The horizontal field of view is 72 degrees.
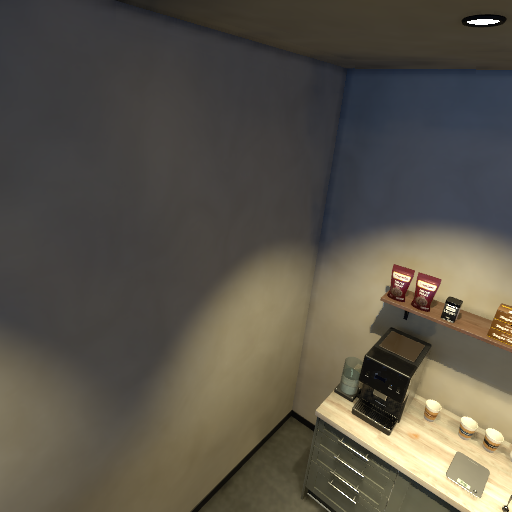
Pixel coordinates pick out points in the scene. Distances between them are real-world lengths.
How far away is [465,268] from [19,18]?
7.354ft

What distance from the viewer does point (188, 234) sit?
158.1cm

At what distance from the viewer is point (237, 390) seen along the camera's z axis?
2372 millimetres

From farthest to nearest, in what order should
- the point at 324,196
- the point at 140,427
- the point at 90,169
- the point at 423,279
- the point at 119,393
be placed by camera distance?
the point at 324,196 > the point at 423,279 > the point at 140,427 > the point at 119,393 > the point at 90,169

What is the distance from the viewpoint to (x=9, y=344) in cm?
113.2

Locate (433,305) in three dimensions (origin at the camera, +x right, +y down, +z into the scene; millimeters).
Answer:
(1067, 297, 2110)

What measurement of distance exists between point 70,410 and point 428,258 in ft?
6.66

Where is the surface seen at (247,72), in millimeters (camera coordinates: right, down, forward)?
(-37, -809, 1549)

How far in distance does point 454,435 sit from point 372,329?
776 millimetres

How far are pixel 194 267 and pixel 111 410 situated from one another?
729 mm

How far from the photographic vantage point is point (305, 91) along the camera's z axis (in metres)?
1.91

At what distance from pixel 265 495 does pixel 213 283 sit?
1834 mm

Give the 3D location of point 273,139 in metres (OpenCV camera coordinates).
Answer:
(0.091, -0.608, 1.832)

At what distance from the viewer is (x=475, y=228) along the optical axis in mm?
1943

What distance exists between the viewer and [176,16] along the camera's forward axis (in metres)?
1.19

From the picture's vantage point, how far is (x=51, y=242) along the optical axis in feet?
3.72

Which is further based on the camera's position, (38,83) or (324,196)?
(324,196)

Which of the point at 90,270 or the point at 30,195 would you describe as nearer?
the point at 30,195

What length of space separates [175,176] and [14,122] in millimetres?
576

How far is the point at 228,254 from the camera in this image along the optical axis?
1844mm

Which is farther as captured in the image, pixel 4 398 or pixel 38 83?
pixel 4 398

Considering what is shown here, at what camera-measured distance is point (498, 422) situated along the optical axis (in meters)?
2.12

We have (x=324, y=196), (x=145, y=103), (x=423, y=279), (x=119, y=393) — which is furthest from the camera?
(x=324, y=196)
